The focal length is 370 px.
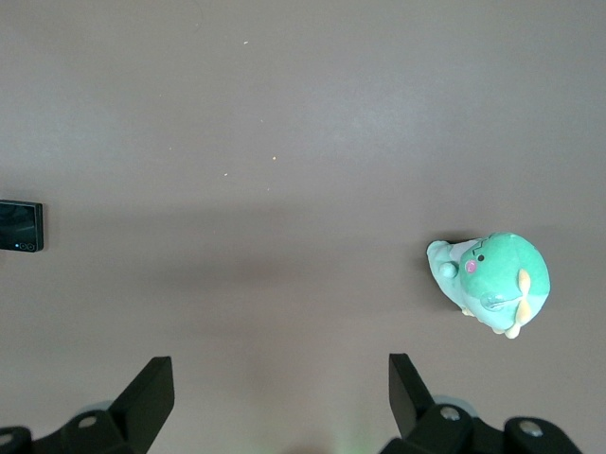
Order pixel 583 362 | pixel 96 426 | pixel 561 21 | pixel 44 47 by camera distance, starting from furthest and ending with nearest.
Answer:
pixel 583 362, pixel 44 47, pixel 561 21, pixel 96 426

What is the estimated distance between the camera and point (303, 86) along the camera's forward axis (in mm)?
558

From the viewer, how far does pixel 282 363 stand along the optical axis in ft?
2.113

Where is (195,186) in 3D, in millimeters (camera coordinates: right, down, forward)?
(-178, -68, 594)

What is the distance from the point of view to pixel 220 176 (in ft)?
1.934

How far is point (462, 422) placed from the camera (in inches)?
3.93

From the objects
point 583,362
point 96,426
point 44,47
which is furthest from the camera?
point 583,362

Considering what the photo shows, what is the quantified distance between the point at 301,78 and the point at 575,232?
496mm

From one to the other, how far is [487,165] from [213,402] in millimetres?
620

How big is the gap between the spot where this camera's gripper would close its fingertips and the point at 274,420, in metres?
0.583

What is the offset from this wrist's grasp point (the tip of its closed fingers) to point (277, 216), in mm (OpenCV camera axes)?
(-34, -80, 433)

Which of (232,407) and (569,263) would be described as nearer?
(569,263)

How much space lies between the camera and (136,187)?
1.964 ft

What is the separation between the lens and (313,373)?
64.5 centimetres

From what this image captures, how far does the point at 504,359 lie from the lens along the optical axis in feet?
2.056

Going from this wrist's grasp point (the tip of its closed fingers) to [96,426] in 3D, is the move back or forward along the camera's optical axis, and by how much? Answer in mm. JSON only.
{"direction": "back", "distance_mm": 62}

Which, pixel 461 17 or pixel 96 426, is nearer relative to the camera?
pixel 96 426

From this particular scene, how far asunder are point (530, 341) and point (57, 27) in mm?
916

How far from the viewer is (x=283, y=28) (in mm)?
543

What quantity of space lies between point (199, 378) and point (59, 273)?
307mm

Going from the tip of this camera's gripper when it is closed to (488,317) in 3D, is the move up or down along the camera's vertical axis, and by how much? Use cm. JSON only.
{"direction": "down", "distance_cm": 5.2}

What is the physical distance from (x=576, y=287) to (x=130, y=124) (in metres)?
0.771

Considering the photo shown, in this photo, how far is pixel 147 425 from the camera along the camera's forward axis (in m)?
0.128

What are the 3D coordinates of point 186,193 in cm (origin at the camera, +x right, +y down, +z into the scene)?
(-19.5, -5.7, 59.7)

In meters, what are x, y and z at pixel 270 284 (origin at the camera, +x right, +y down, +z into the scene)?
(-0.059, 0.094, 0.618)

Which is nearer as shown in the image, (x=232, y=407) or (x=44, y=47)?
(x=44, y=47)

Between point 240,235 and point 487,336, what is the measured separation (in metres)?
0.451
